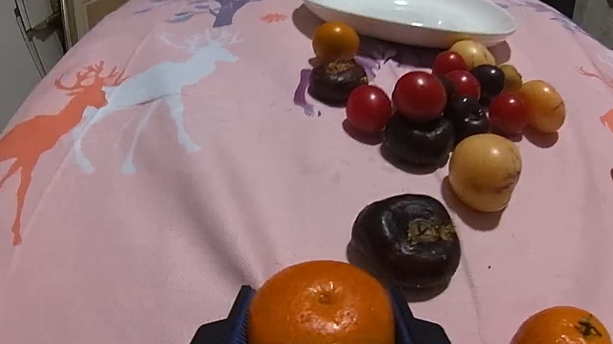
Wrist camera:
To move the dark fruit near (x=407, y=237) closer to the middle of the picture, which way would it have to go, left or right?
left
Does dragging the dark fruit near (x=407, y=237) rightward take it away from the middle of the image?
yes
